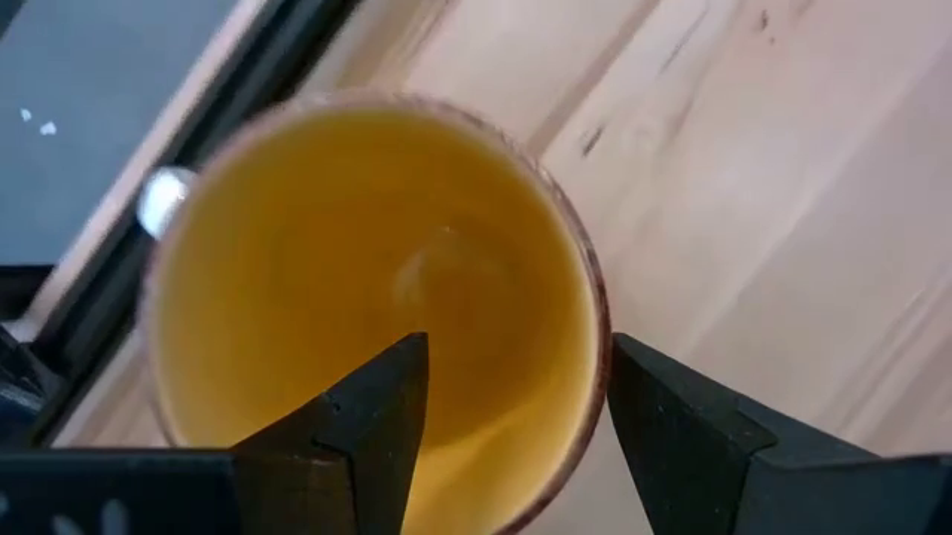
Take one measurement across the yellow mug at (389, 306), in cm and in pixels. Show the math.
True span ≈ 8.3 cm
Endpoints: (176, 219), (603, 393)
Span in pixels = √((603 - 176)² + (393 - 219)²) = 461 px
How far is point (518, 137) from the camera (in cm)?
18.3
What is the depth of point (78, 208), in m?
1.373
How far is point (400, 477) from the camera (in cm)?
7.9
